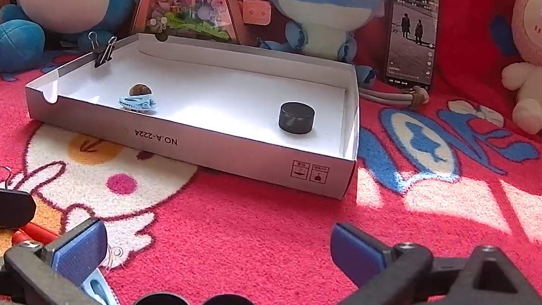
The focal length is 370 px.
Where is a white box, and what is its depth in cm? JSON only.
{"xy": [219, 95], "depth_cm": 40.0}
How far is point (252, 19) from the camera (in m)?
0.485
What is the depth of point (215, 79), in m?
0.442
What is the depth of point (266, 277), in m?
0.199
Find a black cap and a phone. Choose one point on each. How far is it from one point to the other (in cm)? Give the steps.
Black cap: at (296, 118), depth: about 33.2 cm
Phone: at (414, 2), depth: about 45.9 cm
Difference across the image: about 27.6 cm
Depth difference = 45.9 - 33.2 = 12.7 cm
Straight-line distance = sqrt(difference across the image^2 + depth difference^2) = sqrt(27.6^2 + 12.7^2) = 30.4 cm
